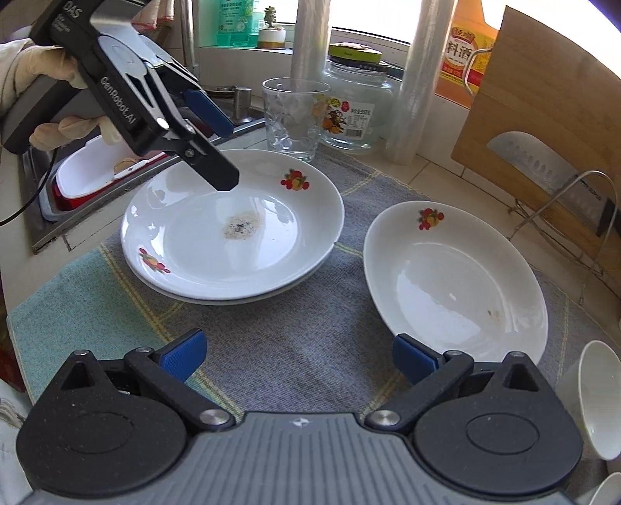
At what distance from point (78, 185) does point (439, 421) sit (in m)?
0.564

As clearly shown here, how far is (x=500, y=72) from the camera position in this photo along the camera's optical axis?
0.224 meters

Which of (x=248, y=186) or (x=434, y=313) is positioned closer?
(x=434, y=313)

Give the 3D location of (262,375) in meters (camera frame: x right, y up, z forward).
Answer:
(-0.023, -0.068, 0.171)

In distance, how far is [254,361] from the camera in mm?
176

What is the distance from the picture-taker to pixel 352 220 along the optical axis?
281mm

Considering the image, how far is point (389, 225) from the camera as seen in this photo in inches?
9.31

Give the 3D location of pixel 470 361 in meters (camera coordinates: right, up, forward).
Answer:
(0.056, -0.031, 0.079)

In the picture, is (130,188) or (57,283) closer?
(57,283)

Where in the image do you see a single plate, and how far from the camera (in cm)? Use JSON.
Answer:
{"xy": [453, 280], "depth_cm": 23.5}

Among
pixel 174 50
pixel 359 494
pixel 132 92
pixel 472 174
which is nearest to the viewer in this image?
pixel 359 494

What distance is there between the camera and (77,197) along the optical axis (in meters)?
0.288

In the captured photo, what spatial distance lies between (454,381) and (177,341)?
4.01 inches

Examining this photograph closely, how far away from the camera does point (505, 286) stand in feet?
0.735

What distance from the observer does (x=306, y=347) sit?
0.608ft

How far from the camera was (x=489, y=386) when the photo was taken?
64 millimetres

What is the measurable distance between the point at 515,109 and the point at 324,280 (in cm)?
30.5

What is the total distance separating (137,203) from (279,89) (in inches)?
9.03
